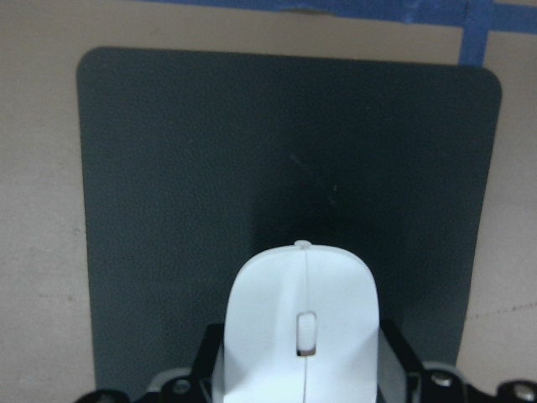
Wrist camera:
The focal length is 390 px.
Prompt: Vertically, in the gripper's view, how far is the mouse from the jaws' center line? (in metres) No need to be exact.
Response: up: 0.01 meters

